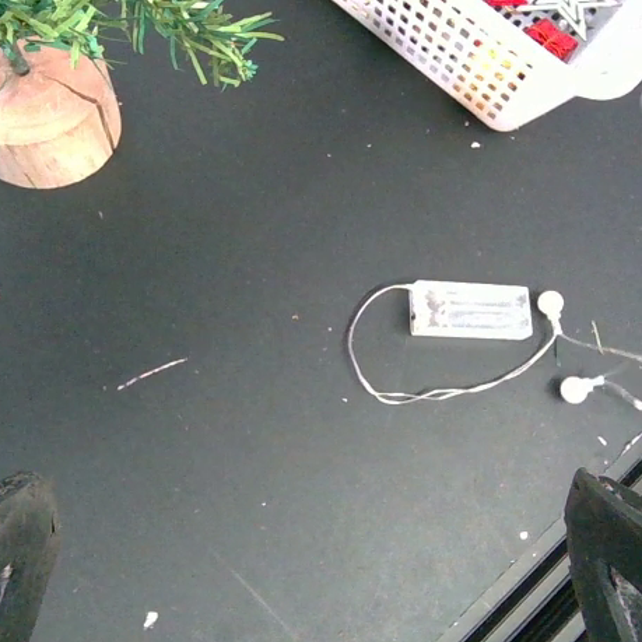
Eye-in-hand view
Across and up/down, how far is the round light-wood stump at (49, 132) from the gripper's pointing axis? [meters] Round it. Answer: left 0.15 m, up 0.03 m
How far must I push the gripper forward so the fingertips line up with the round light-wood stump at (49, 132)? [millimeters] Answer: 239 mm
